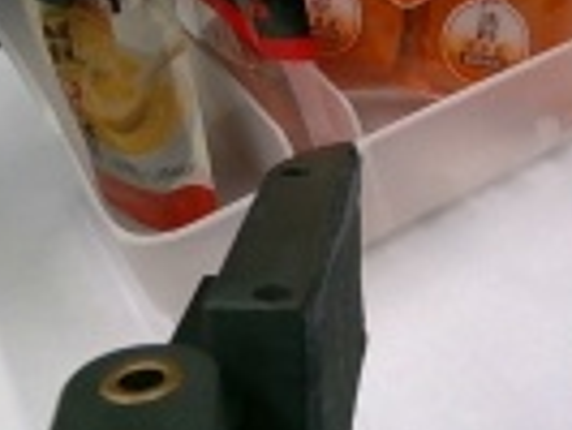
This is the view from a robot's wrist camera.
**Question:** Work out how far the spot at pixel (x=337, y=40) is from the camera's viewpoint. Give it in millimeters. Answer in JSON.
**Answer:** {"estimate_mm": 376}

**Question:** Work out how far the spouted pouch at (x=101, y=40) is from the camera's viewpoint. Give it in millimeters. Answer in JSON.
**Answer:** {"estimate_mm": 335}

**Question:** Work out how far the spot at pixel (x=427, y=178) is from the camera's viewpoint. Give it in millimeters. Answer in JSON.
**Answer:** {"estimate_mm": 333}

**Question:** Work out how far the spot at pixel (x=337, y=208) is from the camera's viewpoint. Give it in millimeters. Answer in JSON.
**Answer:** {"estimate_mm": 89}

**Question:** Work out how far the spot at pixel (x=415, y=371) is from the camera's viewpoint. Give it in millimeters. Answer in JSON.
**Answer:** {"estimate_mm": 297}

